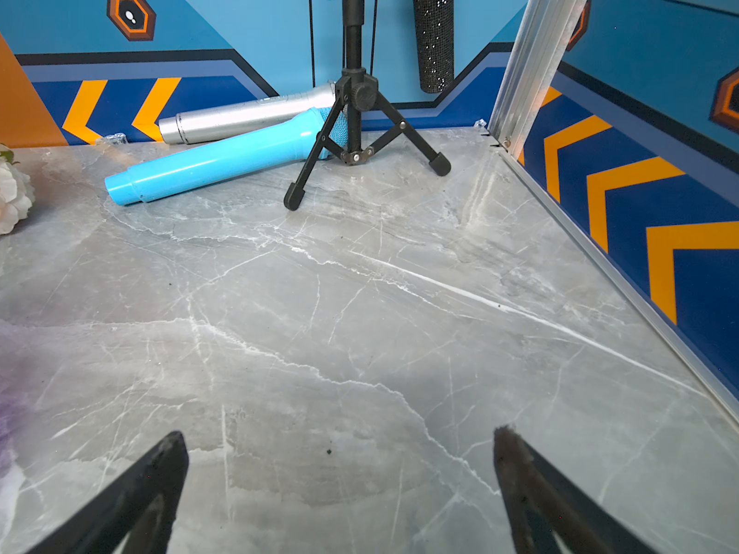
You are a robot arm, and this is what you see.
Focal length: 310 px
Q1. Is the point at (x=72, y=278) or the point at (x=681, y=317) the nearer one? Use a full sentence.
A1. Of the point at (x=72, y=278) and the point at (x=681, y=317), the camera is closer to the point at (x=72, y=278).

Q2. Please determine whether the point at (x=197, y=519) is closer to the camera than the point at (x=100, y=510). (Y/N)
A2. N

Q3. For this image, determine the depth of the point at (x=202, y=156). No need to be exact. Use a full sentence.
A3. The distance between the camera and the point at (x=202, y=156) comes out to 28cm.

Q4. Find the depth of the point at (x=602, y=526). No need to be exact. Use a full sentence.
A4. From the lens, the point at (x=602, y=526) is about 7cm away.

